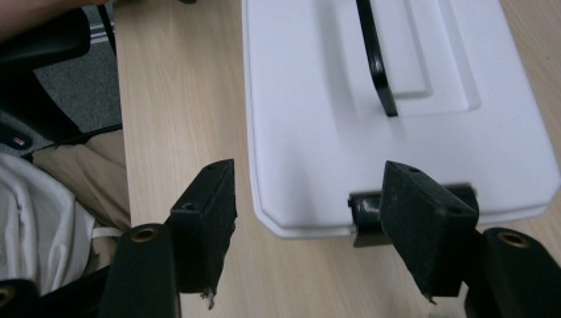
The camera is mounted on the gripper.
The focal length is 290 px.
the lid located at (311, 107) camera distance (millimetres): 177
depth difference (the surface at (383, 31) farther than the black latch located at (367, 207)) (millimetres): 36
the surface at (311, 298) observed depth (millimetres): 282
